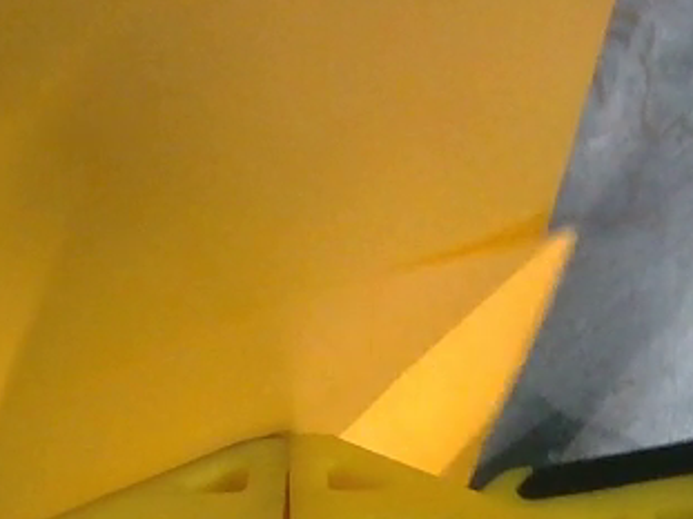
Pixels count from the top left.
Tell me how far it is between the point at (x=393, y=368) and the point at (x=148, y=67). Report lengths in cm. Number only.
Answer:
5.4
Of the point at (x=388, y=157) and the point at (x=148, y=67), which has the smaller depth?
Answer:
point at (x=148, y=67)
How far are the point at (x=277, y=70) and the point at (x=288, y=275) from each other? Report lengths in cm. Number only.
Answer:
2.0
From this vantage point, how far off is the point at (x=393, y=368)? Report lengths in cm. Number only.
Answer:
10.4
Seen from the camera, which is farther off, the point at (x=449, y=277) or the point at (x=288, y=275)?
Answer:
point at (x=449, y=277)
